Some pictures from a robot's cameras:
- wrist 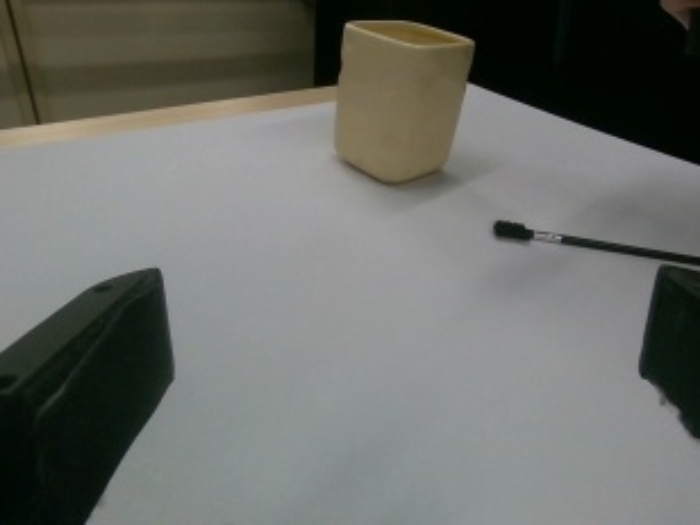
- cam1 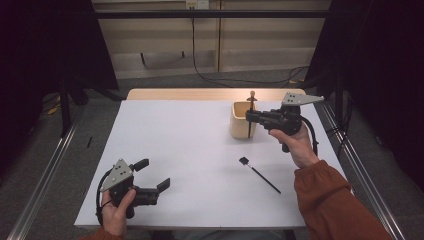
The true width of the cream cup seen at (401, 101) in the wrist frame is 0.10 m.
